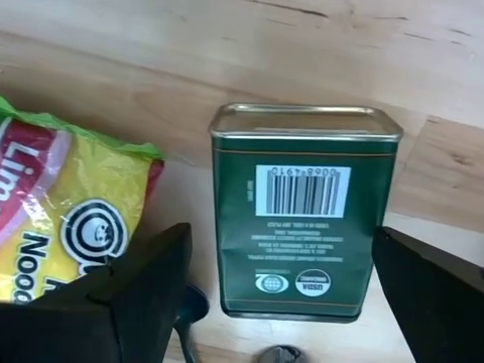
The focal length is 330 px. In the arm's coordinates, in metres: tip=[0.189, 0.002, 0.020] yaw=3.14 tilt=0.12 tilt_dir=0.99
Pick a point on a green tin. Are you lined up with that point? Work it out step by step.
Green tin: at (298, 210)
Where the gripper would land: (284, 228)
Gap right in the picture: about 0.004 m
Gap up in the picture: about 0.007 m
Picture right, in the arm's axes = (cos(yaw), sin(yaw)) = (cos(3.14), sin(3.14)) = (-1.000, 0.002)
Picture up, in the arm's axes = (-sin(yaw), cos(yaw)) = (-0.002, -1.000)
Move = gap right * picture right + gap up * picture up = 0.004 * (-1.000, 0.002) + 0.007 * (-0.002, -1.000) = (-0.004, -0.007) m
New position = tip + move = (0.189, 0.002) + (-0.004, -0.007) = (0.185, -0.005) m
Length of the move = sqrt((-0.004)^2 + (-0.007)^2) = 0.008 m
Lined up (within 0.02 m)? 0.008 < 0.02, so yes
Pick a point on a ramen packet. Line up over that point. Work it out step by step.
Ramen packet: at (26, 197)
Where the gripper would land: (284, 228)
Gap right in the picture: about -0.091 m
Gap up in the picture: about 0.009 m
Picture right, in the arm's axes = (cos(yaw), sin(yaw)) = (cos(3.14), sin(3.14)) = (-1.000, 0.002)
Picture up, in the arm's axes = (-sin(yaw), cos(yaw)) = (-0.002, -1.000)
Move = gap right * picture right + gap up * picture up = -0.091 * (-1.000, 0.002) + 0.009 * (-0.002, -1.000) = (0.091, -0.009) m
New position = tip + move = (0.189, 0.002) + (0.091, -0.009) = (0.280, -0.007) m
Length of the move = sqrt(0.091^2 + (-0.009)^2) = 0.091 m
Already lined up (within 0.02 m)? 0.091 >= 0.02, so no
